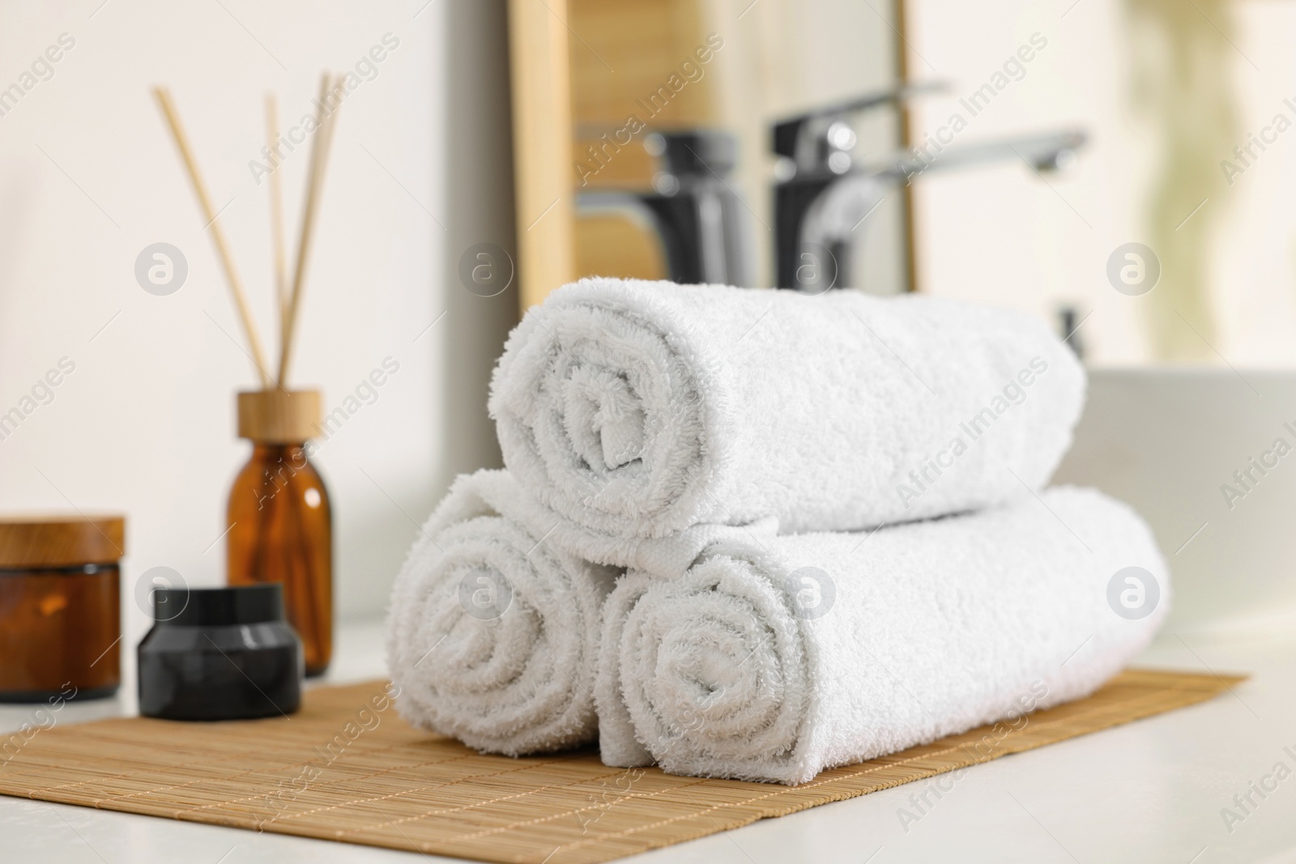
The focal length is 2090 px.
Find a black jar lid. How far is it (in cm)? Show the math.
Location: (219, 605)
Endpoints: (153, 608), (283, 602)
Size in pixels = √((283 − 153)² + (608 − 602)²) = 130 px
Real size ≈ 5.8 cm
Depth = focal length × real size / size in pixels = 2090 × 5.8 / 130 = 93.2 cm
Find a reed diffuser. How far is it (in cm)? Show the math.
Location: (279, 414)
Endpoints: (269, 99), (310, 674)
Size in pixels = √((310 − 269)² + (674 − 99)²) = 576 px
Real size ≈ 29.2 cm
Depth = focal length × real size / size in pixels = 2090 × 29.2 / 576 = 106.0 cm
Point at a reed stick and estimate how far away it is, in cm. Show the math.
Location: (308, 218)
Endpoints: (282, 386), (330, 78)
Size in pixels = √((330 − 282)² + (386 − 78)²) = 312 px
Real size ≈ 16.6 cm
Depth = focal length × real size / size in pixels = 2090 × 16.6 / 312 = 111.2 cm
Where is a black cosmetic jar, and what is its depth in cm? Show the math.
Location: (219, 656)
Endpoints: (139, 661), (301, 649)
Size in pixels = √((301 − 139)² + (661 − 649)²) = 162 px
Real size ≈ 7.2 cm
Depth = focal length × real size / size in pixels = 2090 × 7.2 / 162 = 92.9 cm
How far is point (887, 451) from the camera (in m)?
0.839
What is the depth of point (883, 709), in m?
0.781
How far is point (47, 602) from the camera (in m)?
0.974
